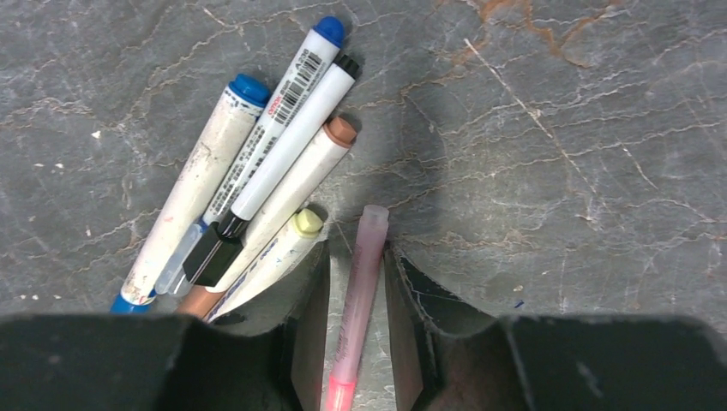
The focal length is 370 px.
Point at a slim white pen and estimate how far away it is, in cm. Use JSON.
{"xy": [238, 109], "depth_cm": 13.1}
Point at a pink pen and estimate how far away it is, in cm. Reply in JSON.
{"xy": [375, 218], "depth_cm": 14.5}
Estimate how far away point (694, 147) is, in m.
0.126
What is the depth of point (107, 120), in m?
0.156
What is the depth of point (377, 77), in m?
0.135
